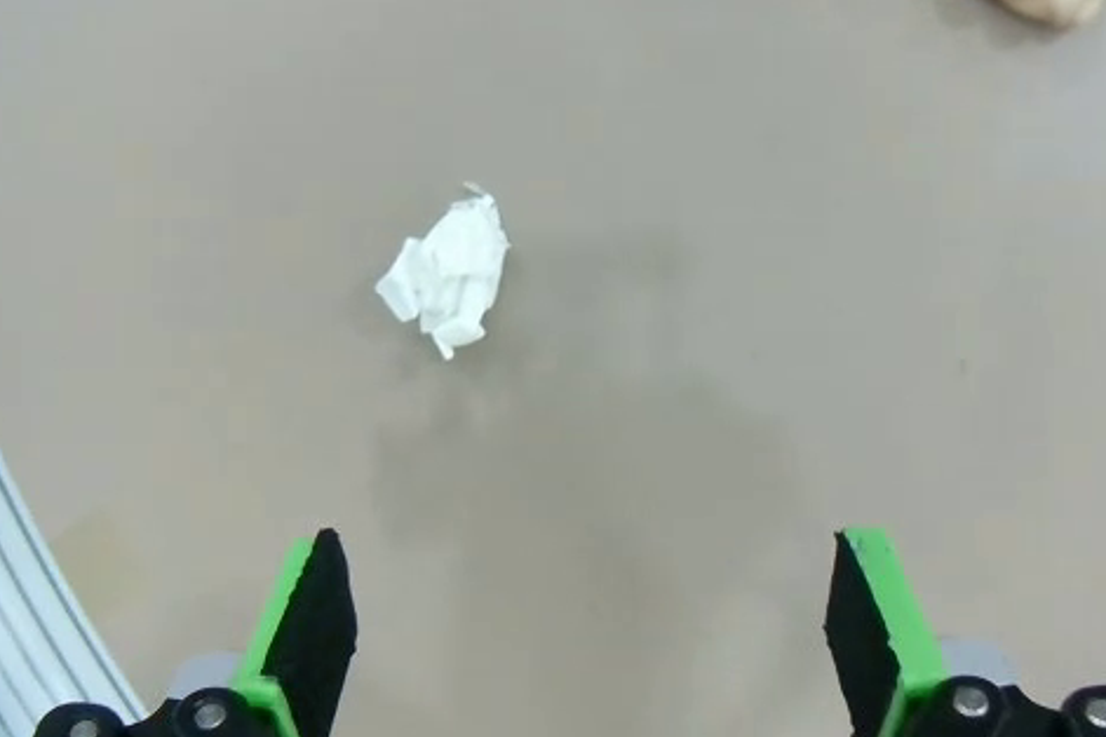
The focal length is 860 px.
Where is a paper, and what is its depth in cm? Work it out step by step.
Pixel: (444, 275)
Opposite edges: (413, 320), (503, 230)
Size in pixels = sqrt((503 - 413)^2 + (320 - 230)^2) = 127 px
Physical size: about 4.9 cm
Depth = focal length * physical size / size in pixels = 860 * 4.9 / 127 = 33.2 cm
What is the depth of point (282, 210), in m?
0.341
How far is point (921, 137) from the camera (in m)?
0.354
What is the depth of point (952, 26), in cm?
35.8
